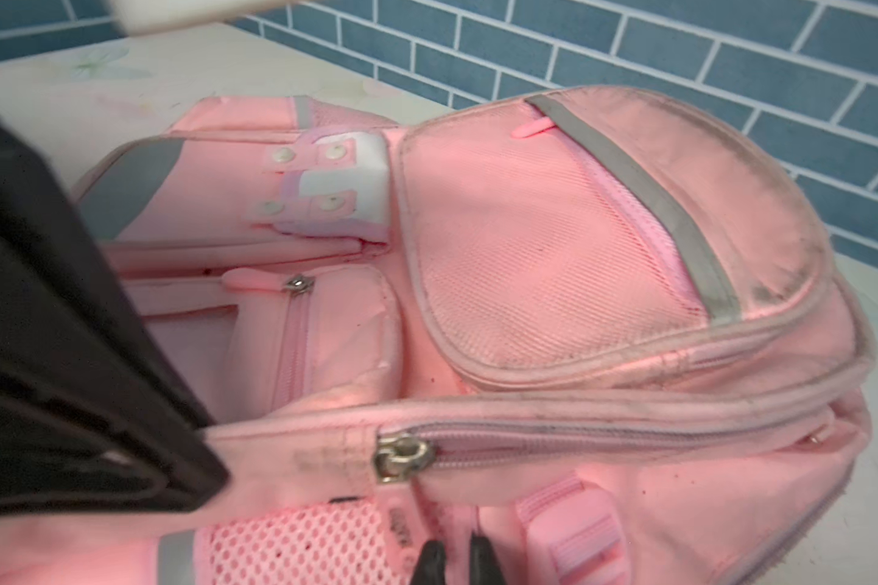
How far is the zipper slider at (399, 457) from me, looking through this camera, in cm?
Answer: Approx. 9.7 centimeters
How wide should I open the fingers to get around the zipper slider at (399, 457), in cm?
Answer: Approx. 1.5 centimeters
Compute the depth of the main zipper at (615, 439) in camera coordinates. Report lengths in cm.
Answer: Approx. 10.7 centimeters
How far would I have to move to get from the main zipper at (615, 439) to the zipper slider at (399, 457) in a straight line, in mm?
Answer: Approx. 56 millimeters
